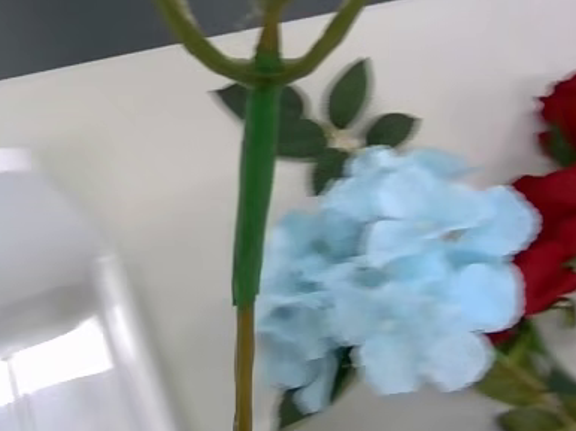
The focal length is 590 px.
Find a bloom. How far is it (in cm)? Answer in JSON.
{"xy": [414, 272], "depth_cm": 28.4}
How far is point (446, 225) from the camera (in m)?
0.29
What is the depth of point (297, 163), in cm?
44.3
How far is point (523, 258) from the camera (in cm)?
33.8
